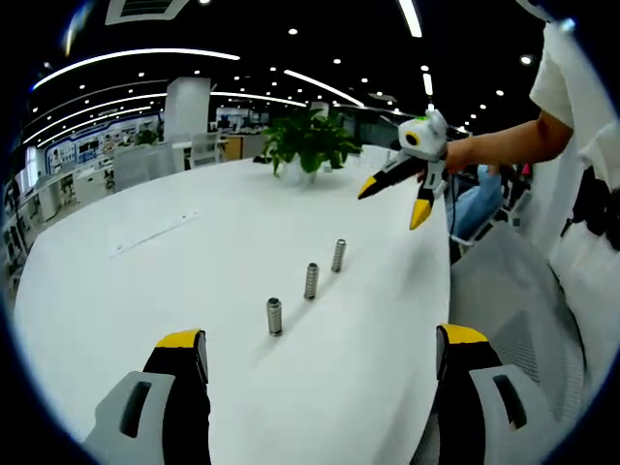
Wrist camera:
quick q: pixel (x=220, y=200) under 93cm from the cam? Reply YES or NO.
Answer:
YES
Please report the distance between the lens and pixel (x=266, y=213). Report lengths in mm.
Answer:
525mm, roughly.
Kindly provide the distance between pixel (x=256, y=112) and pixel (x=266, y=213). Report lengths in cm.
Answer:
They're about 643.6cm apart.
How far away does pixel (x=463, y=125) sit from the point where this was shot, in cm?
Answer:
Its depth is about 427.6cm.
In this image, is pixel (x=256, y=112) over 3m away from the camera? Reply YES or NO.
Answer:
YES
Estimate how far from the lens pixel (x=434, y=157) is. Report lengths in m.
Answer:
Roughly 0.283m.
